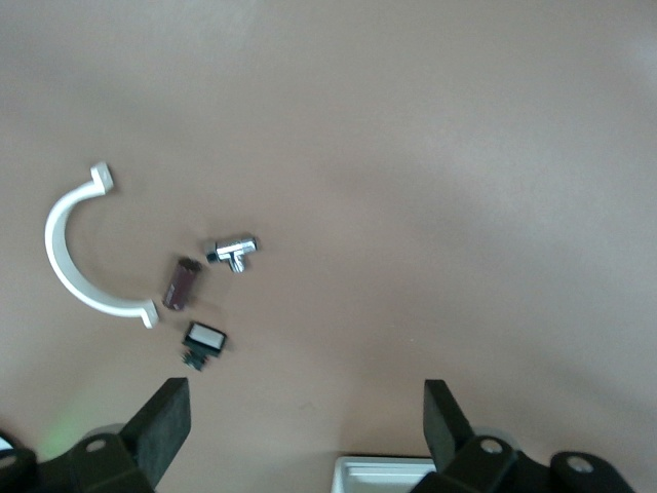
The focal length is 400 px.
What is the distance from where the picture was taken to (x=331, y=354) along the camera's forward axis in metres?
0.549

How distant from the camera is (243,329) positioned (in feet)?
1.730

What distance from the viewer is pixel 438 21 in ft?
1.322

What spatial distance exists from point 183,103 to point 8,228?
0.260 meters

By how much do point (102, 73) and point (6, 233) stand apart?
0.226 meters

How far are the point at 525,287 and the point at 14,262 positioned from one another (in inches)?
25.29

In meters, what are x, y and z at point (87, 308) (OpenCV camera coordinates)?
(-0.312, 0.074, 0.505)

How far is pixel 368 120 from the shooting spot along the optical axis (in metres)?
0.436

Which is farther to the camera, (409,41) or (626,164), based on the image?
(626,164)

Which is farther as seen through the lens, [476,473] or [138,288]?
[138,288]

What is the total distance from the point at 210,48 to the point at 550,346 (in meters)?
0.575

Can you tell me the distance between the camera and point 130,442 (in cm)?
11.3

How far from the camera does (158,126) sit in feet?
1.407

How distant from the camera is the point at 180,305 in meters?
0.483

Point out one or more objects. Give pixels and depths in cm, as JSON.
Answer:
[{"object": "dark brown block", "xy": [183, 282], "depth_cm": 47.0}, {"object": "shiny metal fitting", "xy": [235, 250], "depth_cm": 46.5}, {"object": "white curved clip", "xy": [59, 252], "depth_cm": 46.2}]

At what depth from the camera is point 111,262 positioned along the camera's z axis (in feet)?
1.588

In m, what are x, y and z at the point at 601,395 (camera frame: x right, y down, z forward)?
(0.410, 0.221, 0.601)

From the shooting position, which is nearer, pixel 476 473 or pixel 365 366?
pixel 476 473
